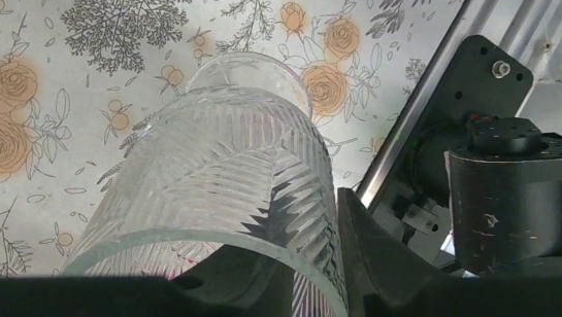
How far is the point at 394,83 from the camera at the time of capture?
0.333 meters

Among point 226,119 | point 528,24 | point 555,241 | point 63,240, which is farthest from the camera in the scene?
point 528,24

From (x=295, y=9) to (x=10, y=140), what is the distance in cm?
20.3

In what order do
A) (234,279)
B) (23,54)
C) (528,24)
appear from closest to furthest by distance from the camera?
(234,279) < (23,54) < (528,24)

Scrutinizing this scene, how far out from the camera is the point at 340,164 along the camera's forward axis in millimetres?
337

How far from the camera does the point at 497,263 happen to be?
223mm

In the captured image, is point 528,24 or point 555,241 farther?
point 528,24

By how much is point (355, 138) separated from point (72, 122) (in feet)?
0.639

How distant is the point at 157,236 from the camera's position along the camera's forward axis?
0.099 metres

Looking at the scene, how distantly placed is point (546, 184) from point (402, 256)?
158mm

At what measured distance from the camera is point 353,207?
12.0 centimetres

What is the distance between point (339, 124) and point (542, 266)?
0.553 ft

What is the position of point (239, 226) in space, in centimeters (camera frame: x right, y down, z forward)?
(-0.9, 1.4, 9.7)

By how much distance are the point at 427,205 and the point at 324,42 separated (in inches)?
5.89

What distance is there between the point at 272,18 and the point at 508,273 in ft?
0.712

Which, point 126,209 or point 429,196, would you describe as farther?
point 429,196

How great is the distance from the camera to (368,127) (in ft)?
1.102

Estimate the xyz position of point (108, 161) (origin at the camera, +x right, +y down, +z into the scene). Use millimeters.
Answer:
(-114, 1, 308)

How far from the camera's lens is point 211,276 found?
0.078 m

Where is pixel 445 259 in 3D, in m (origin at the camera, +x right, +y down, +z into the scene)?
(0.137, 0.084, 0.359)

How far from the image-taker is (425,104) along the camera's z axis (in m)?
0.339

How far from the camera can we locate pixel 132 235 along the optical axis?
0.330 ft

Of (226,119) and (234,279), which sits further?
(226,119)
